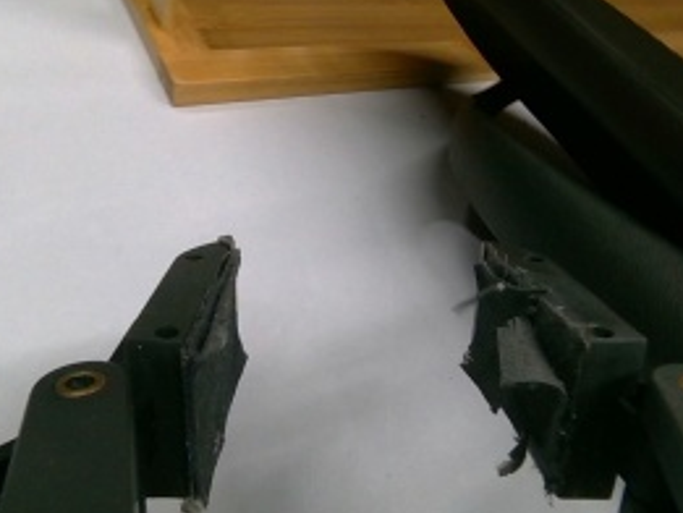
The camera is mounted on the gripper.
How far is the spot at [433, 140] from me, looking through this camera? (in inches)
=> The depth is 9.2 inches.
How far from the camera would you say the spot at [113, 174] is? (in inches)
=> 6.9 inches or so.
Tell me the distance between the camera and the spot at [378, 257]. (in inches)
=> 7.2 inches.
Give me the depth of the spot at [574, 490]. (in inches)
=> Depth: 3.0 inches.
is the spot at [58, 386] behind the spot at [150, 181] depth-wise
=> no
